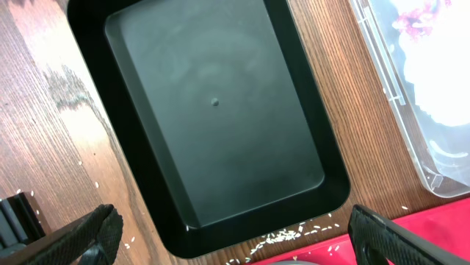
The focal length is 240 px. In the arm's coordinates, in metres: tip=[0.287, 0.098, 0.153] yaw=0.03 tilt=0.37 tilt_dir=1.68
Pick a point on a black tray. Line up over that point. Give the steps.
Black tray: pixel (198, 63)
Going straight down, the gripper lands at: (239, 151)
Error right in the picture ~ -0.044 m
Error up in the picture ~ 0.093 m
Picture right, in the arm's axes = (cos(yaw), sin(yaw)) = (cos(0.03), sin(0.03)) = (1.000, 0.030)
Picture up, in the arm's axes = (-sin(yaw), cos(yaw)) = (-0.030, 1.000)
Move = error right * picture right + error up * picture up = -0.044 * (1.000, 0.030) + 0.093 * (-0.030, 1.000) = (-0.047, 0.092) m
Target = tip + move = (0.287, 0.098) + (-0.047, 0.092) = (0.240, 0.190) m
Length of the move = sqrt((-0.047)**2 + 0.092**2) = 0.103 m
Lined up before the move (within 0.02 m)? 0.103 >= 0.02, so no
